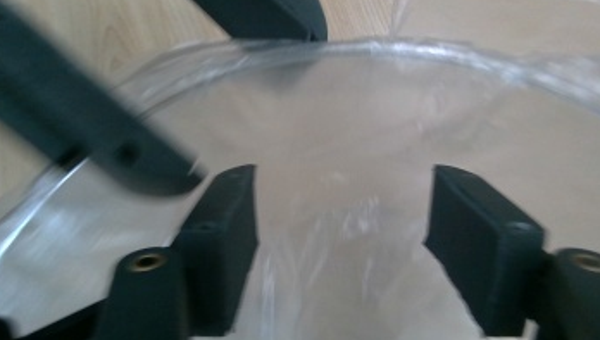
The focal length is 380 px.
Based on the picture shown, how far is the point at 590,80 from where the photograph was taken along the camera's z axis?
211 millimetres

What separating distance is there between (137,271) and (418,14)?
23.7 centimetres

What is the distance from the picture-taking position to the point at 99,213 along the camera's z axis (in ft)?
0.797

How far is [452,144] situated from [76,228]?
236 millimetres

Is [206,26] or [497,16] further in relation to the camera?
[206,26]

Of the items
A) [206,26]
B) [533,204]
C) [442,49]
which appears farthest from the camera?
[206,26]

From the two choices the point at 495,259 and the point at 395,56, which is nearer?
the point at 495,259

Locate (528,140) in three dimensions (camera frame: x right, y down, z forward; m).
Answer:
(0.132, -0.017, 0.210)

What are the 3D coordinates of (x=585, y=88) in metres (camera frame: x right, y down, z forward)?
(0.166, -0.047, 0.211)

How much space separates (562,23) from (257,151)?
0.666 ft

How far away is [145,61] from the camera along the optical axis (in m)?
0.270

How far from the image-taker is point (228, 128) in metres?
0.242

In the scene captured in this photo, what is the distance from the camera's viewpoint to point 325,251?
0.215 metres

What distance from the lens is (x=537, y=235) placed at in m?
0.067

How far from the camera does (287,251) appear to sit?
0.217 metres

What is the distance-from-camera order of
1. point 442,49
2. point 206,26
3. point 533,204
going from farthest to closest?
1. point 206,26
2. point 442,49
3. point 533,204

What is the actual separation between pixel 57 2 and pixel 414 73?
0.920 ft

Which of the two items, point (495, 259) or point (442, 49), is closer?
point (495, 259)

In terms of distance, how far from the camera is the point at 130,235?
9.37 inches

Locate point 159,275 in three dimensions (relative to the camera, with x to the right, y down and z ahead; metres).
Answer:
(-0.023, 0.017, 0.062)

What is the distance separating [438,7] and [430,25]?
0.014 metres

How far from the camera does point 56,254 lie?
9.09 inches

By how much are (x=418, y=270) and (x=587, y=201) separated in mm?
100
